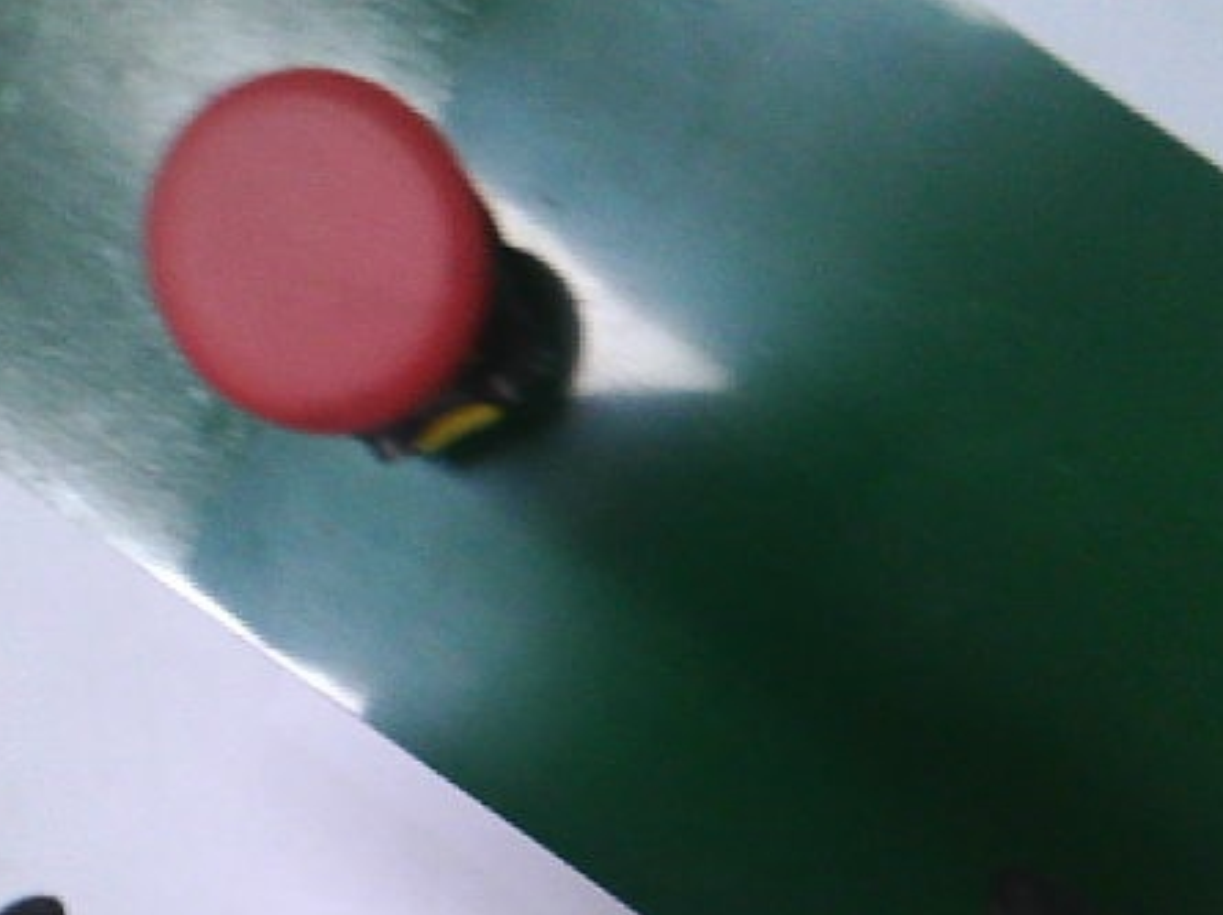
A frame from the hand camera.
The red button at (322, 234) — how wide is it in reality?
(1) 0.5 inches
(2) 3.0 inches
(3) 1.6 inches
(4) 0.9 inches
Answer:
(3) 1.6 inches
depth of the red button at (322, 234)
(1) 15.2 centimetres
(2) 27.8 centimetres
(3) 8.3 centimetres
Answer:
(1) 15.2 centimetres
